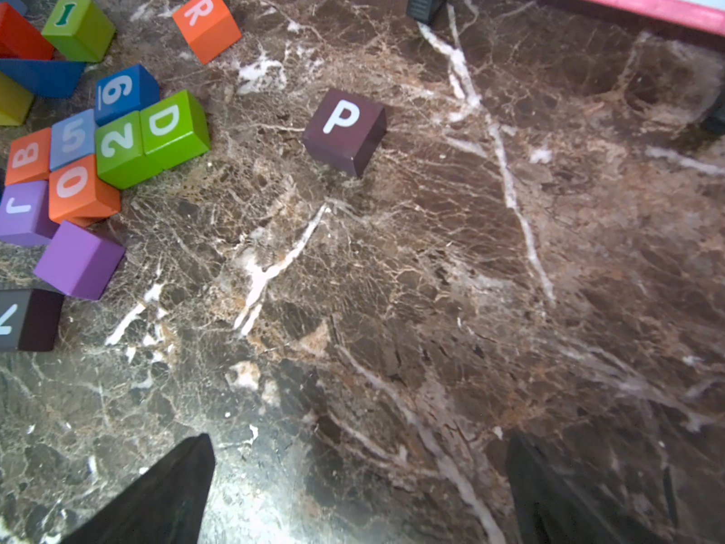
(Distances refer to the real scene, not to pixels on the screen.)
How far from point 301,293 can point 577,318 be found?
4.52 inches

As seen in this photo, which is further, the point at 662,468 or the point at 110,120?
the point at 110,120

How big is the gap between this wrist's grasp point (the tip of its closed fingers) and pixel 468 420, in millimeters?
49

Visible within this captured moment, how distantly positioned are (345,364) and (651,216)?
137 mm

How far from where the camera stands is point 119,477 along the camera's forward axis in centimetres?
13.4

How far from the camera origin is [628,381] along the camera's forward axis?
0.113 metres

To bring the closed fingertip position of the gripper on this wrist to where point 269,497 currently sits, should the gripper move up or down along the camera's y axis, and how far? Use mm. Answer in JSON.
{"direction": "down", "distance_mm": 33}

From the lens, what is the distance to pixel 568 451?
0.362 ft

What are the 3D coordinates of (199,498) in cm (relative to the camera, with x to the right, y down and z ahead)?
(-4.8, 6.2, 8.6)

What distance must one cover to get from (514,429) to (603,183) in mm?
102

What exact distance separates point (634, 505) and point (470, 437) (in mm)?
54

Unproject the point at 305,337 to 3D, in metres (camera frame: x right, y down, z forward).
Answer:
(-0.026, 0.028, 0.136)

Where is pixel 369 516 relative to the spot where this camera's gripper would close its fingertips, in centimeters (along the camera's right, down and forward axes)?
(0.5, 3.4, 2.1)

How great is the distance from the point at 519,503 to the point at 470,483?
28 millimetres

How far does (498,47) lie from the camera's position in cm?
15.8

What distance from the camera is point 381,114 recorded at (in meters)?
0.144

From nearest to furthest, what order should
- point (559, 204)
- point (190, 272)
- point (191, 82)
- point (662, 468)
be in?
point (662, 468)
point (559, 204)
point (190, 272)
point (191, 82)

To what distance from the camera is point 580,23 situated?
0.505 feet

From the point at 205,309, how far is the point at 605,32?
0.229 meters

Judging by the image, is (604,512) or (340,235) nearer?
(604,512)

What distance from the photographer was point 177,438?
0.134 meters

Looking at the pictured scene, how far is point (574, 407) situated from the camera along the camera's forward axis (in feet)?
0.373

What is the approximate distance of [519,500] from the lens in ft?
0.287

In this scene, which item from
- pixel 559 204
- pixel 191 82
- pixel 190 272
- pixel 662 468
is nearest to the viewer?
pixel 662 468

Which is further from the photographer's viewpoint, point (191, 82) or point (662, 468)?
point (191, 82)

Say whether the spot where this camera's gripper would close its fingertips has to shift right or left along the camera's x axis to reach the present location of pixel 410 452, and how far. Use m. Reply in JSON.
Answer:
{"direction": "right", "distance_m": 0.021}

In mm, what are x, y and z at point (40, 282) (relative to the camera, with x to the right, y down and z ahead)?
(-185, 5, 170)
